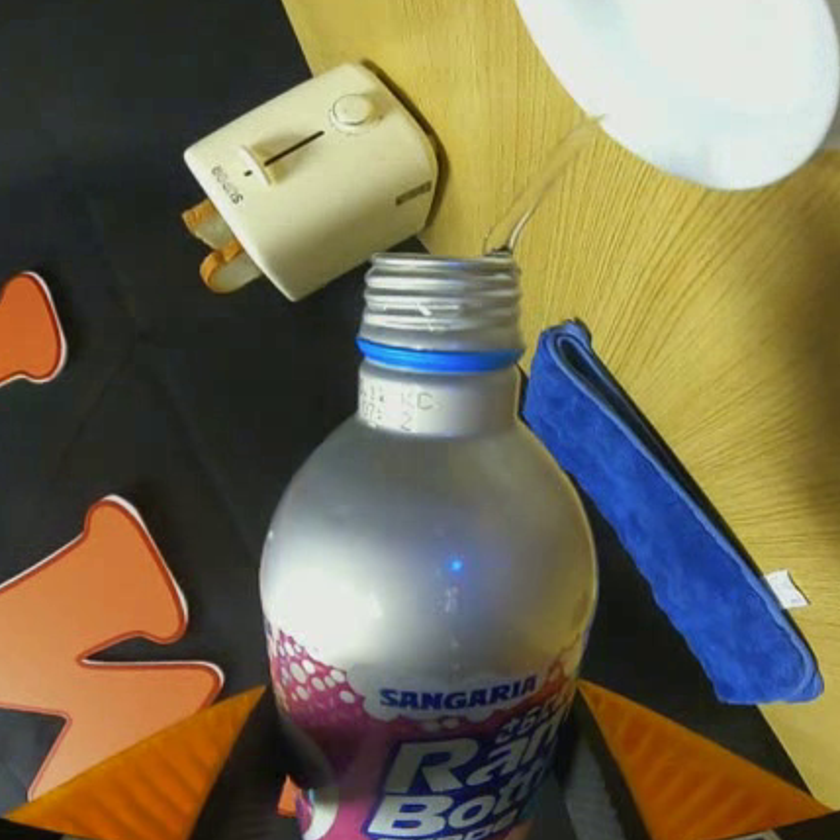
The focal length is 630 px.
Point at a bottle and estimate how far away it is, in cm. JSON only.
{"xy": [429, 570], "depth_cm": 8.7}
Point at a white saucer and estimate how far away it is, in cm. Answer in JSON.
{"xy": [692, 77], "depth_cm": 10.0}
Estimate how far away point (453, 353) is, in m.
0.088
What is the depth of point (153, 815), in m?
0.078
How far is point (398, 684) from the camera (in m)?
0.087
